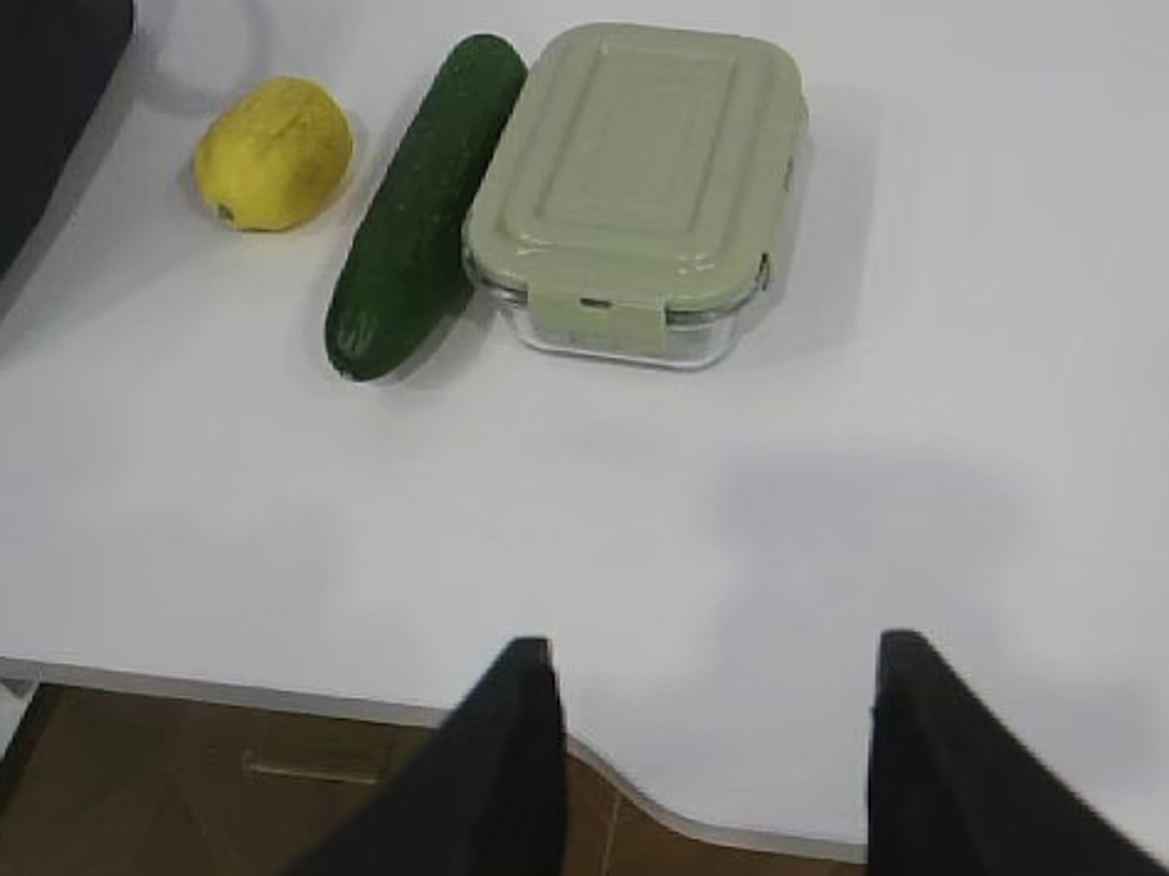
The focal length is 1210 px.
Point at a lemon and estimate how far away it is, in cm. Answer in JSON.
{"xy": [274, 156], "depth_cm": 46.3}
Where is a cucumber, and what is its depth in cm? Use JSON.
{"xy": [400, 280], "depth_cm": 42.5}
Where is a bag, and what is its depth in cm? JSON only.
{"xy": [28, 16], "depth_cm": 45.5}
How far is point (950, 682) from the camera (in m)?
0.10
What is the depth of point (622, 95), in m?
0.45
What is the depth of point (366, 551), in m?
0.40
